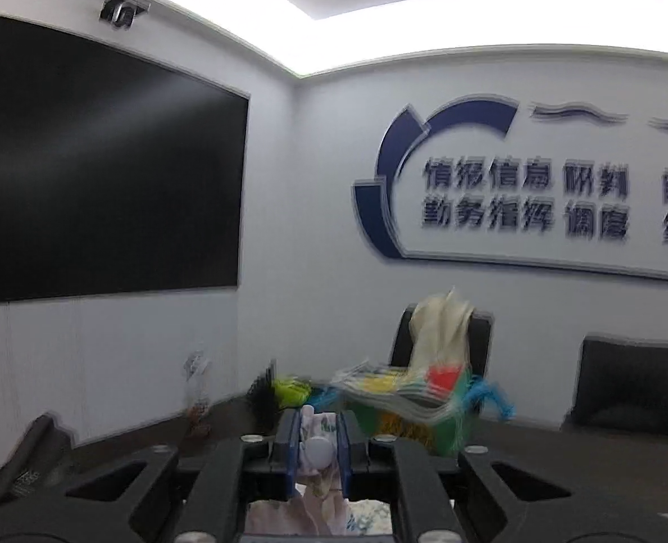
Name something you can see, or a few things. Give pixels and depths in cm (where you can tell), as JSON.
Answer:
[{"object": "chair", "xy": [480, 342], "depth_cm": 183.8}, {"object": "large black screen", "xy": [56, 173], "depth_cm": 165.2}, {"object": "desk phone", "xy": [28, 466]}]

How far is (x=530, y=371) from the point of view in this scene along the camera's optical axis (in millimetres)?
2354

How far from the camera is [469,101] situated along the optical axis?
8.407 ft

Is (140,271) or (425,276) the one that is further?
(425,276)

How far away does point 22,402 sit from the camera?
4.845 feet

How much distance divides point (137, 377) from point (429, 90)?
103.67 inches

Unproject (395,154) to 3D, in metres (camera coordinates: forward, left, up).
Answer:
(2.835, -0.429, 0.822)

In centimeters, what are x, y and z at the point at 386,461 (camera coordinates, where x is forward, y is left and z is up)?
(9.0, -1.3, -4.4)

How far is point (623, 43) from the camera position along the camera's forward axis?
6.332ft

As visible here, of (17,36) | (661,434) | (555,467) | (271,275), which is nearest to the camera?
(555,467)

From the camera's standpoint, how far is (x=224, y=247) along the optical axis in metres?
2.691

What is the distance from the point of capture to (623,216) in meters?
2.084

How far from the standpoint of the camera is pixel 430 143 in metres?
2.714

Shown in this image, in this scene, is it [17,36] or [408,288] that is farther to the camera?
[408,288]

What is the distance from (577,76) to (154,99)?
8.601 feet

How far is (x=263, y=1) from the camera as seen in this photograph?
223.0cm

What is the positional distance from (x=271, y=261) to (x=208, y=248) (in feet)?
1.960

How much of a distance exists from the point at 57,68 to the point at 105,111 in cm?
38.0
